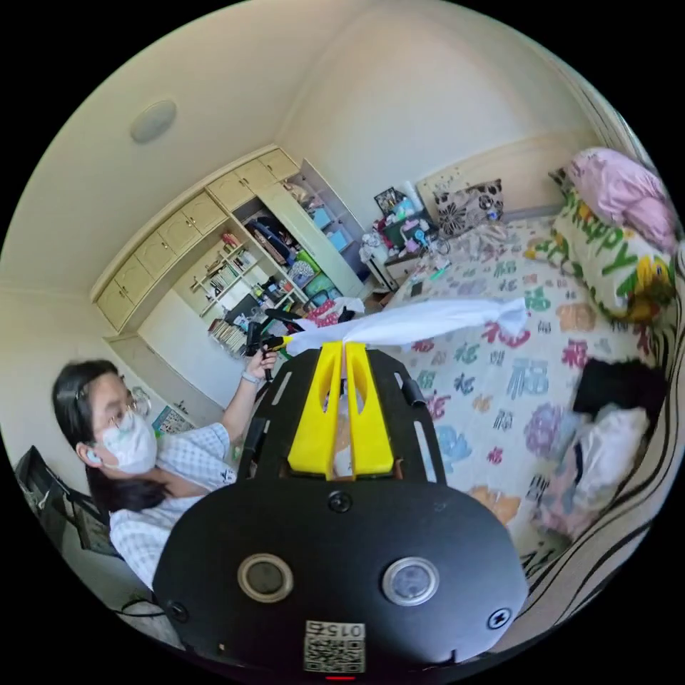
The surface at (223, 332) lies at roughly 2.2 metres from the camera.
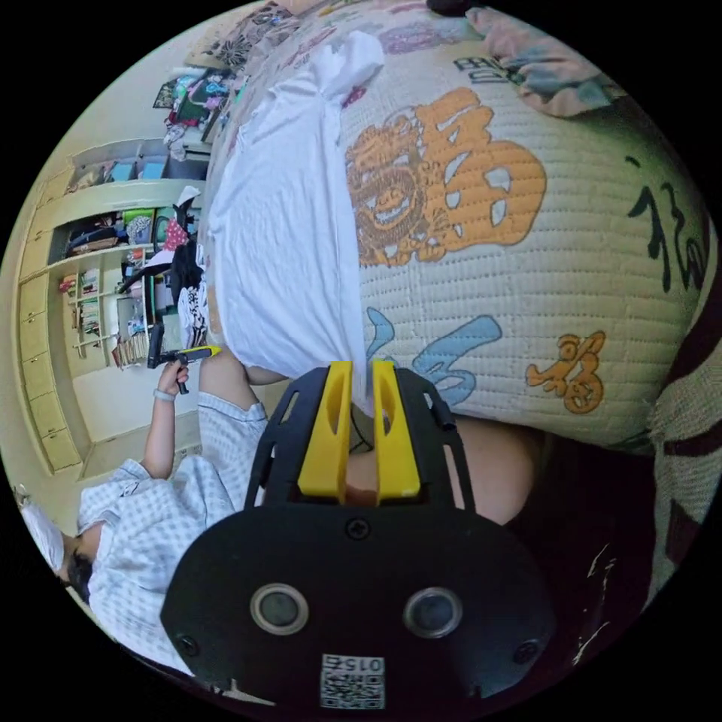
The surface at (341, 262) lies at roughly 0.2 metres from the camera.
